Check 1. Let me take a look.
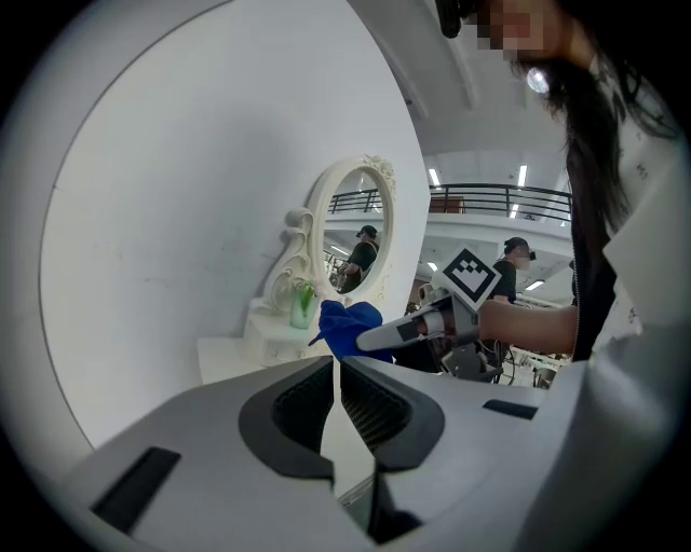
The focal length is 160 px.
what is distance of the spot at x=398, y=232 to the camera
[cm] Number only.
89.3
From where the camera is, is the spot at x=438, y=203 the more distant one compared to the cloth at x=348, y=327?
yep
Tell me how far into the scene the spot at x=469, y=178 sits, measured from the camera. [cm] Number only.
335.4
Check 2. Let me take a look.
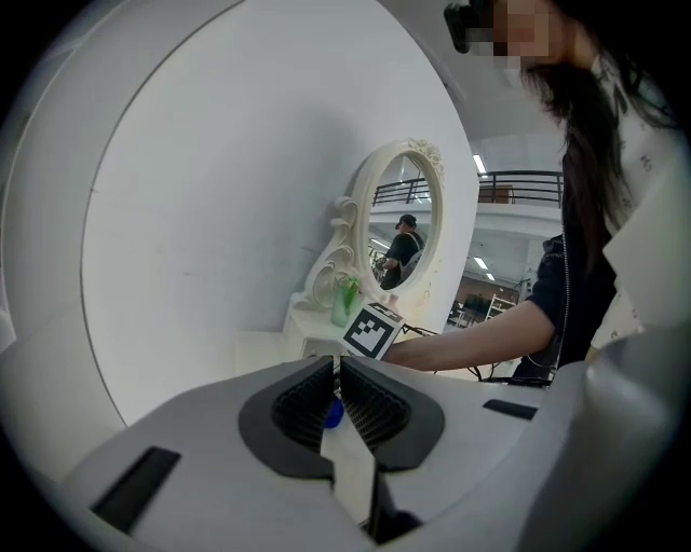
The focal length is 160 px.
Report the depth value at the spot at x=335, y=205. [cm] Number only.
41.7
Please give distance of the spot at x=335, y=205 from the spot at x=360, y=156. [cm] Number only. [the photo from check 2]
18.0
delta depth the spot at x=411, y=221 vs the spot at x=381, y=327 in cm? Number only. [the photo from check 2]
43.1
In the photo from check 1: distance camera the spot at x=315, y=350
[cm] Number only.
43.7
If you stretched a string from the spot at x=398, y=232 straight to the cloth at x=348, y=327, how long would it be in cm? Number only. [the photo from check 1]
82.8
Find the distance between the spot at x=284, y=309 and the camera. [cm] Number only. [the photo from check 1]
42.8
